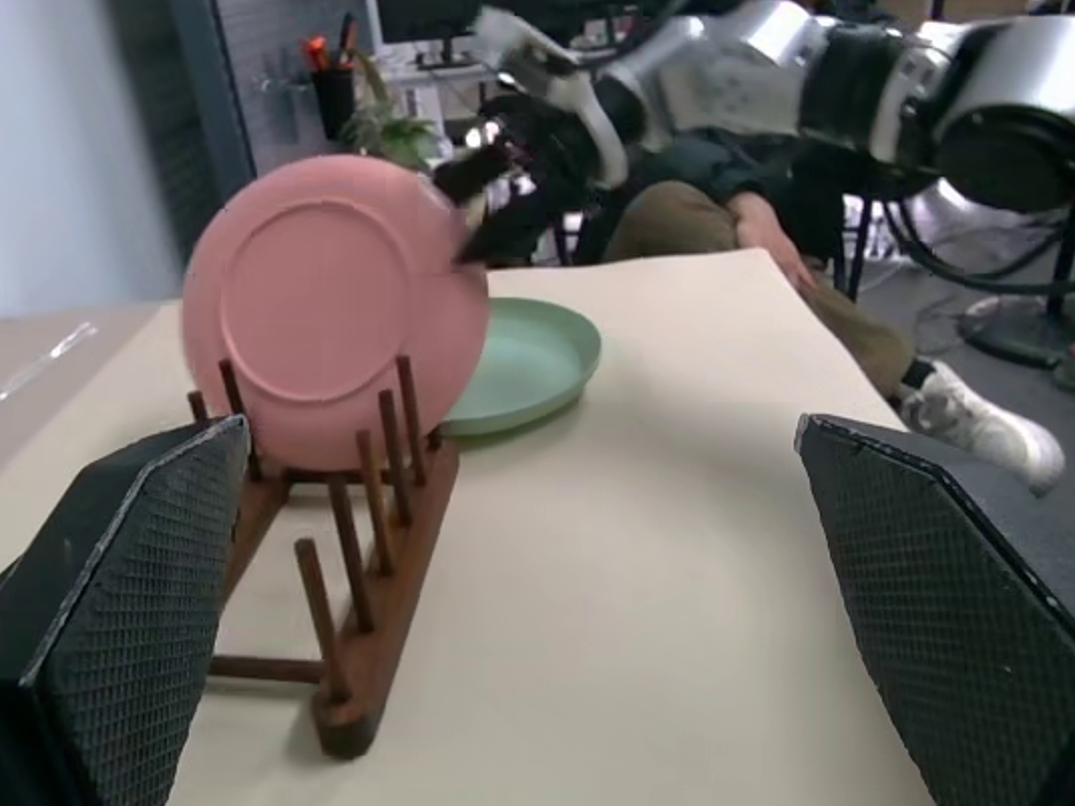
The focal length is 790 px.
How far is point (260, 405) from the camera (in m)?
0.449
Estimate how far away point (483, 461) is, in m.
0.476
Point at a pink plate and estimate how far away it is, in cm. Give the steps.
Position in the image: (322, 278)
Edges: (195, 379), (459, 247)
Apparent span = sqrt((459 - 195)^2 + (379 - 247)^2) = 295 px
Physical span: about 17.1 cm
Depth = focal length * physical span / apparent span = 790 * 17.1 / 295 = 45.8 cm
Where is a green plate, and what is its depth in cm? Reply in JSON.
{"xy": [541, 354], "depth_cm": 58.7}
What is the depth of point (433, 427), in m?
0.454
